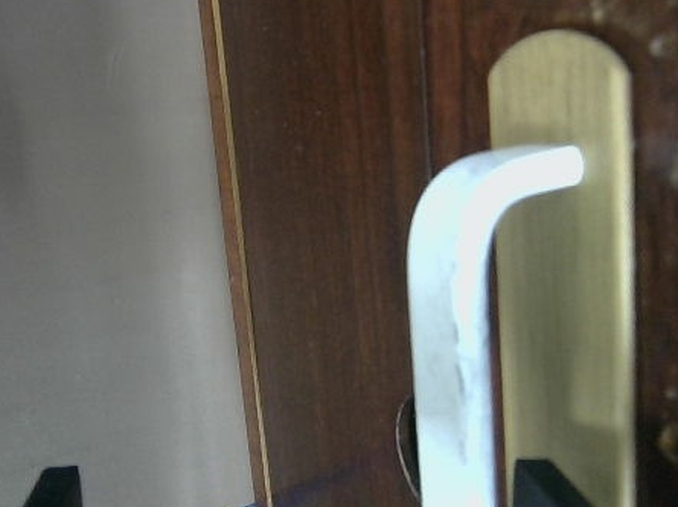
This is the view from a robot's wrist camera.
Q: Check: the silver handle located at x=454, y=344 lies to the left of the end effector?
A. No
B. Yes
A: A. No
